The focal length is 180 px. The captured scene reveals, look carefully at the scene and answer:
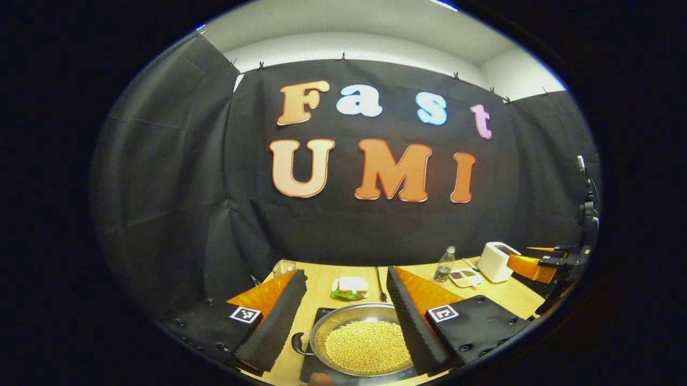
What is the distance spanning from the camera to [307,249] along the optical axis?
782 mm

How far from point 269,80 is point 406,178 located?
0.936 m

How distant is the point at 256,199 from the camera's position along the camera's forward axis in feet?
2.529

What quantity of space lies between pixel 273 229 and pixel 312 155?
1.449 ft

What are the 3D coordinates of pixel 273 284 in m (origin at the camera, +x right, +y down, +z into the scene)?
(-0.051, 0.075, 0.103)

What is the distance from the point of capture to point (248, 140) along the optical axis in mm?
734

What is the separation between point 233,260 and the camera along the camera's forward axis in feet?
2.290

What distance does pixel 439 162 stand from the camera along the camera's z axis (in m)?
0.683

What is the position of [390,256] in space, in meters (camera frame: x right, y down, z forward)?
(0.227, 0.329, 0.746)

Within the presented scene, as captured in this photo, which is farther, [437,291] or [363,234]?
[363,234]

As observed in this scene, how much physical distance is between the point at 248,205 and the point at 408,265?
2.804 ft

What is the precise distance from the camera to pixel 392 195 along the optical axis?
718 millimetres

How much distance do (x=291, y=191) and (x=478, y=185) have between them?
93.7 centimetres

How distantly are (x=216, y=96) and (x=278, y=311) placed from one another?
1047 millimetres

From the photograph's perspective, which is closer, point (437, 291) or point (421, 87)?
point (437, 291)

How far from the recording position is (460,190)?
69.1 cm

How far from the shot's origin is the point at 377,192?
72.0cm

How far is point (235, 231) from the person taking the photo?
753 millimetres

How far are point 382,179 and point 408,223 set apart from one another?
252 millimetres

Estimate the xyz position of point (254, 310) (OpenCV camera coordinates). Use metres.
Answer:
(-0.047, 0.070, 0.062)
